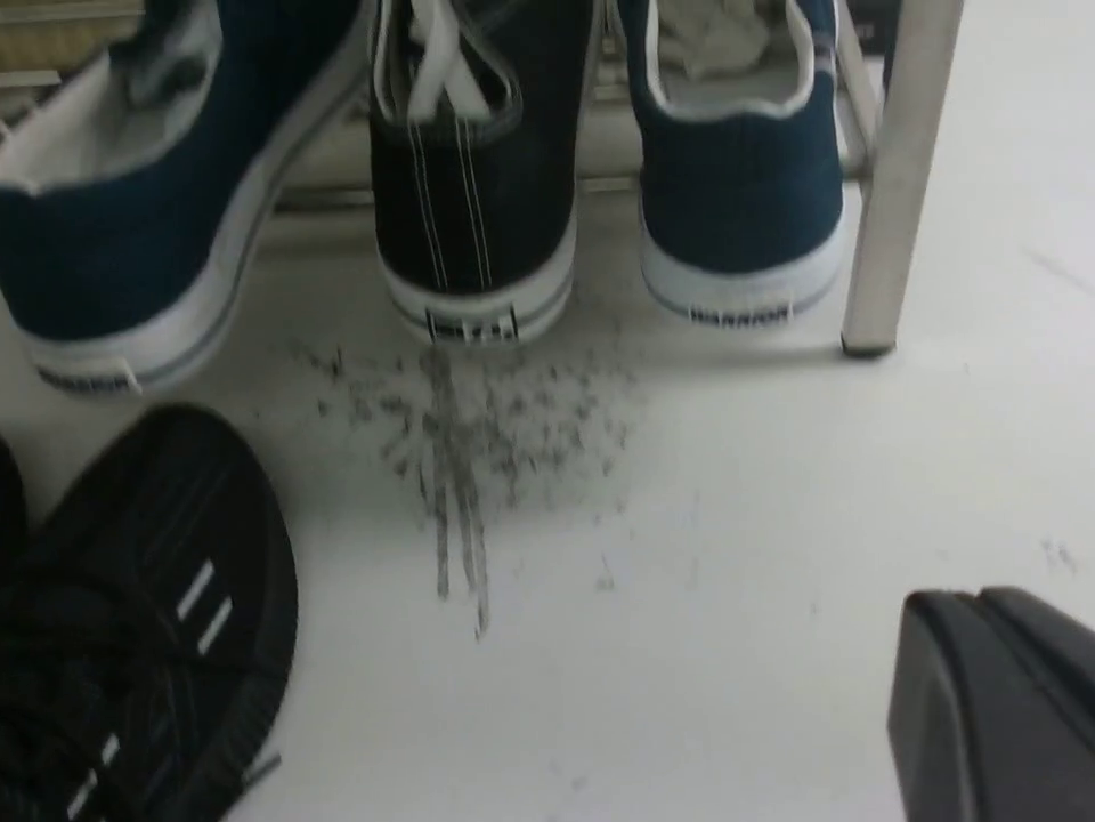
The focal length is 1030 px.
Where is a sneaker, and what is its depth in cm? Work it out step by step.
Position in the image: (485, 61)
Edges: (372, 163), (573, 175)
Size in pixels = √((573 - 372)² + (175 - 163)²) = 201 px
Physical size ≈ 7.1 cm
Distance = focal length × physical size / size in pixels = 1030 × 7.1 / 201 = 36.4 cm
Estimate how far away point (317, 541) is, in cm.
41.1
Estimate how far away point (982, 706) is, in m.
0.09
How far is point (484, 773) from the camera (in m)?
0.34
